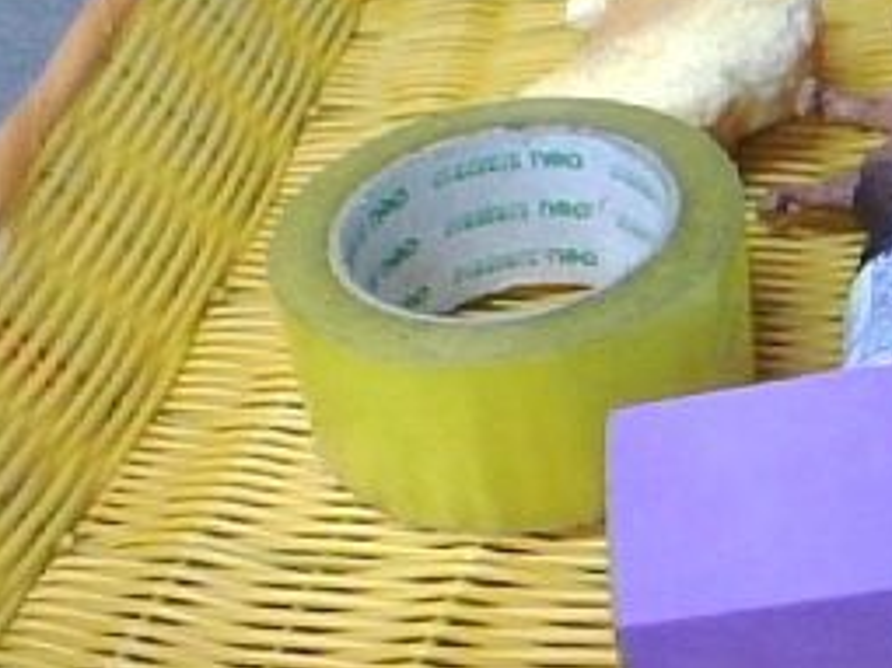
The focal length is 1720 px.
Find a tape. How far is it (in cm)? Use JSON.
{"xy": [459, 410], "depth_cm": 36.2}
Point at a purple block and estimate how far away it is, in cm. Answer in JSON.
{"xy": [809, 620], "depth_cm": 27.1}
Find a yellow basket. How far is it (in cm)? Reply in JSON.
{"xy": [40, 477], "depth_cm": 40.3}
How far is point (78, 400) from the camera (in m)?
0.421
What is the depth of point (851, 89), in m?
0.499
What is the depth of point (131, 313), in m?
0.448
